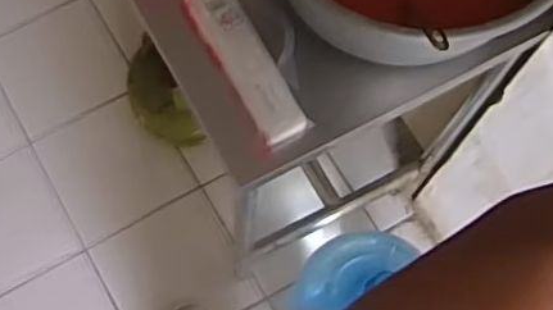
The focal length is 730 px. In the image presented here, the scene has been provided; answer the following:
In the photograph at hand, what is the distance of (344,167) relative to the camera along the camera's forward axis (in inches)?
68.44

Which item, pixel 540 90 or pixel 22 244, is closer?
pixel 540 90

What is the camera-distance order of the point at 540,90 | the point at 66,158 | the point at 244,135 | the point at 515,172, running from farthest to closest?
the point at 66,158, the point at 515,172, the point at 540,90, the point at 244,135

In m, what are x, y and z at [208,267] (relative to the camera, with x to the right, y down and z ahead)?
(-0.163, 0.269, 1.733)

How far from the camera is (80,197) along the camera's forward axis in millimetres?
1874

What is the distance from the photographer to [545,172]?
1.107 meters

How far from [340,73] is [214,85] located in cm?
16.0

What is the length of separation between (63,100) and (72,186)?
225 mm

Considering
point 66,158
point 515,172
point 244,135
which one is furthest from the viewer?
point 66,158

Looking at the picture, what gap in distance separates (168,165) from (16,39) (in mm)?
546

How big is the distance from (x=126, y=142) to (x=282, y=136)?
3.699ft

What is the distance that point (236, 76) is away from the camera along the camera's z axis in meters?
0.891

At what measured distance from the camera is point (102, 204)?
1.904 metres

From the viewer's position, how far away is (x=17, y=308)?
1632 mm

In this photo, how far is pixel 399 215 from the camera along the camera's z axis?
173.3 cm

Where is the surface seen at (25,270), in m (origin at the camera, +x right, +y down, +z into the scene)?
(-0.576, 0.266, 1.635)

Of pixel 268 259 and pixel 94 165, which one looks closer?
pixel 268 259

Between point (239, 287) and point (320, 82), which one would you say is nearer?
point (320, 82)

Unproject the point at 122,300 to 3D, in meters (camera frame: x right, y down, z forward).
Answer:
(-0.363, 0.344, 1.695)

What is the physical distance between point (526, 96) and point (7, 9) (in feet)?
4.454

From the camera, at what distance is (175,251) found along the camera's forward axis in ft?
5.663

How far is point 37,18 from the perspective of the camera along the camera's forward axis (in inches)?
73.89

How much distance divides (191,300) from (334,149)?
493 millimetres
